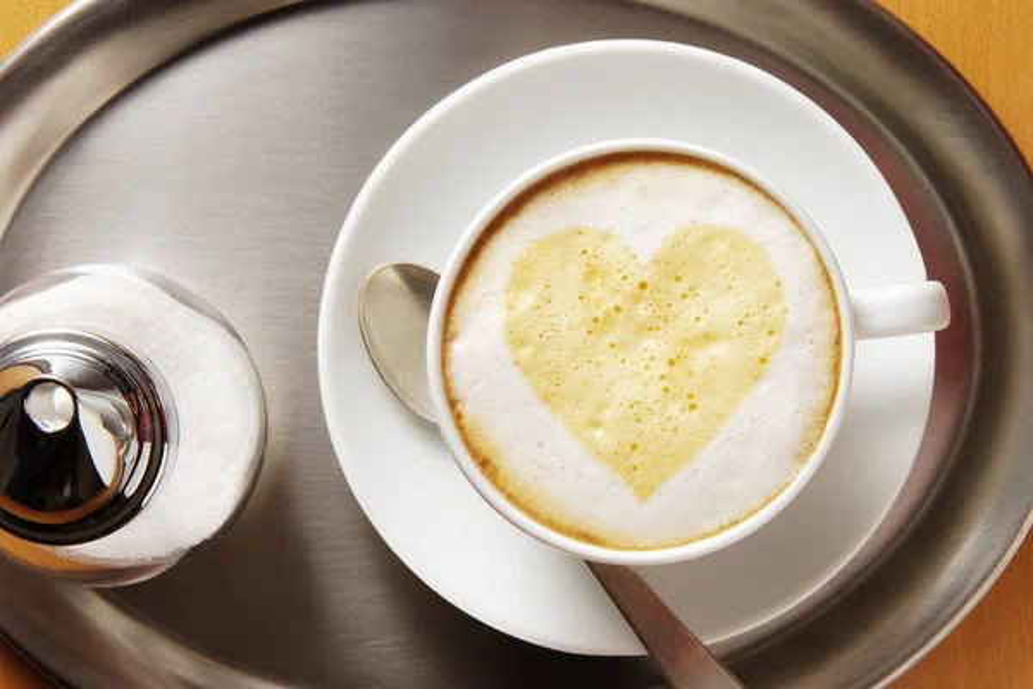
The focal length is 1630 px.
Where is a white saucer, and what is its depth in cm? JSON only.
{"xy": [469, 181], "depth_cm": 40.7}
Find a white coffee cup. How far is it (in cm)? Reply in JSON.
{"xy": [851, 316], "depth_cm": 37.5}
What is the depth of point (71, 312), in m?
0.42
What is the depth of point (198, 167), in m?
0.45
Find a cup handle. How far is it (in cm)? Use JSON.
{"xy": [899, 310], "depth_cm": 38.0}
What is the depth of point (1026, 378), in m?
0.45
